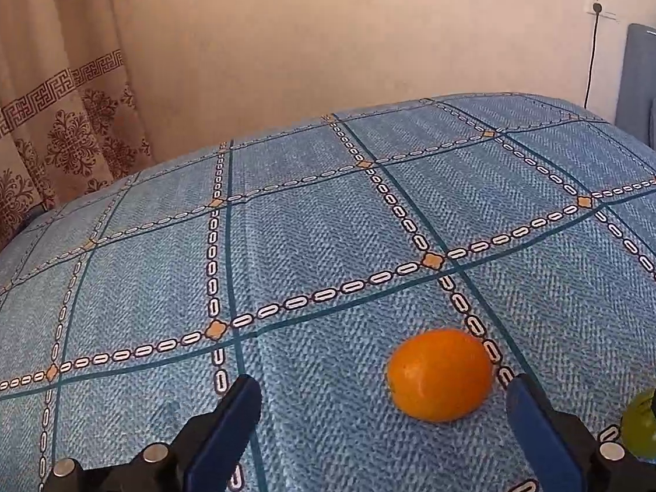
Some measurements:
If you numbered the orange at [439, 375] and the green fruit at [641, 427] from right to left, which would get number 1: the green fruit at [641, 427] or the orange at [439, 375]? the green fruit
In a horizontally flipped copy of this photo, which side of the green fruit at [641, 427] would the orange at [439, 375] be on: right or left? right
